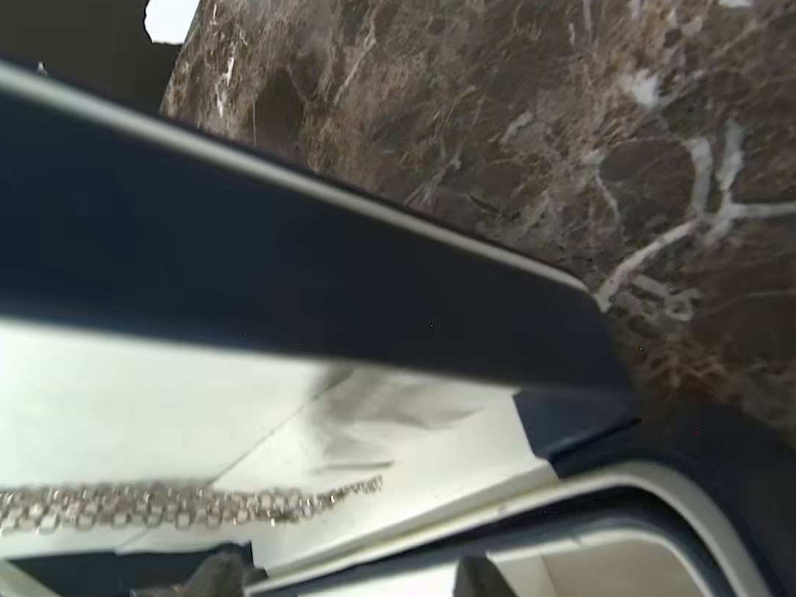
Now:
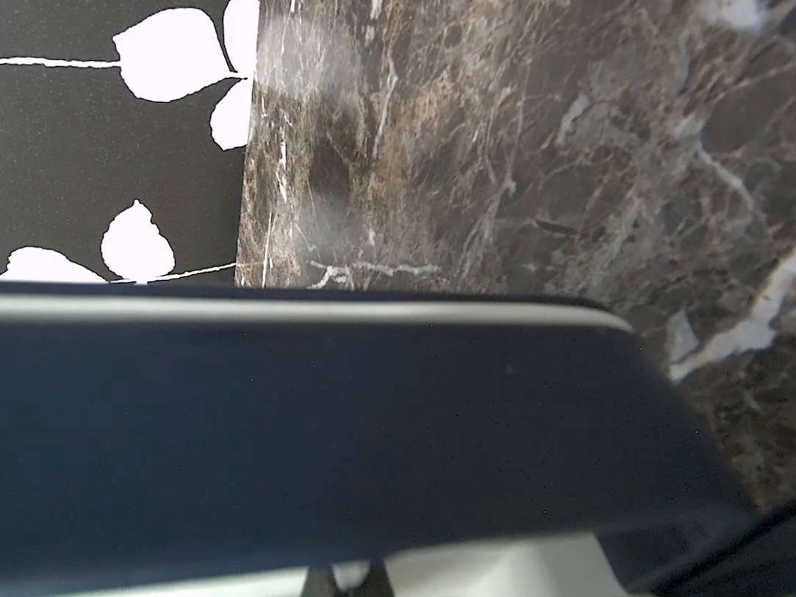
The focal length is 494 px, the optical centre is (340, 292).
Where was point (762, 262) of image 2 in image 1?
[614, 258]
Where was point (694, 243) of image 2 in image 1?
[577, 237]
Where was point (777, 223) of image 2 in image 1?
[629, 235]
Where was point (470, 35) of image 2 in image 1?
[452, 31]
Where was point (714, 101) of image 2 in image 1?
[613, 145]
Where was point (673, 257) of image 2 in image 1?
[562, 244]
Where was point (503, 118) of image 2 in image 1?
[463, 109]
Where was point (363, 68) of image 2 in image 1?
[342, 19]
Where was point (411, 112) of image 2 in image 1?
[382, 76]
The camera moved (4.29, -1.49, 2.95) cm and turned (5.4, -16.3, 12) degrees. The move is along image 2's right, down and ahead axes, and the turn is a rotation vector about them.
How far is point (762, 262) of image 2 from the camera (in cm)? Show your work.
Match in image 1: (614, 258)
Lens distortion: small
Without the rotation = (614, 258) rotated by (-5.4, 16.3, -12) degrees = (822, 216)
Shift in x = 822 - 762 = 60 px
Pixels from centre = 822 - 340 = 482 px
Depth = (focal length * move right - pixels from centre * move ahead) / shift = (494 * 4.29 - 482 * 2.95) / 60 = (2119.26 - 1421.9) / 60 = 697.36 / 60 = 11.6 cm
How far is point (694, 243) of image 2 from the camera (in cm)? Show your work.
Match in image 1: (577, 237)
Lens distortion: small
Without the rotation = (577, 237) rotated by (-5.4, 16.3, -12) degrees = (761, 204)
Shift in x = 761 - 694 = 67 px
Pixels from centre = 761 - 340 = 421 px
Depth = (focal length * move right - pixels from centre * move ahead) / shift = (494 * 4.29 - 421 * 2.95) / 67 = (2119.26 - 1241.95) / 67 = 877.31 / 67 = 13.1 cm
